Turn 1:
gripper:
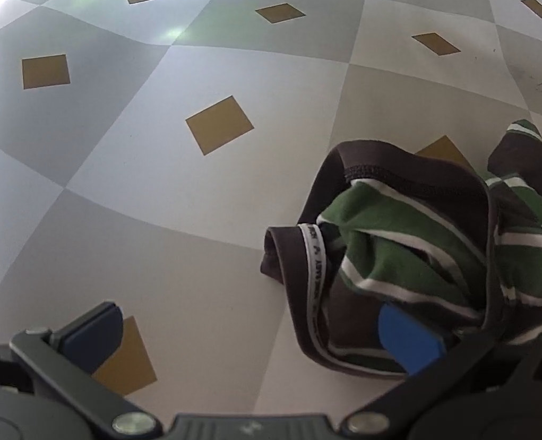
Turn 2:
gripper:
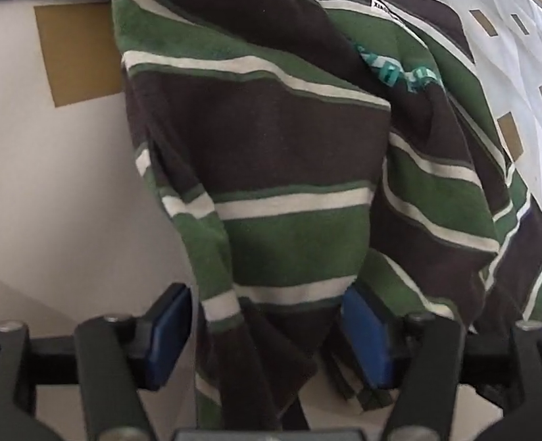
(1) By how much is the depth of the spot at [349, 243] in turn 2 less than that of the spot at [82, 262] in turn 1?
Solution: 6.0 centimeters.
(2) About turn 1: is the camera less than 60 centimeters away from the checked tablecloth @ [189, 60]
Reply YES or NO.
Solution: YES.
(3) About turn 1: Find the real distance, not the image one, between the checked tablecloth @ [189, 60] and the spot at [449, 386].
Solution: About 34.3 centimeters.
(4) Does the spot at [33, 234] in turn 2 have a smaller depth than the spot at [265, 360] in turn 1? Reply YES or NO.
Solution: YES.
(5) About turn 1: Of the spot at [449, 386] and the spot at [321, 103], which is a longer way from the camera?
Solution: The spot at [321, 103].
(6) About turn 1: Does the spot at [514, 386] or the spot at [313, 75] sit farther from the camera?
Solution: The spot at [313, 75].
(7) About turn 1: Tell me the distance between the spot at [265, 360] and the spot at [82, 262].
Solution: About 13.1 centimeters.
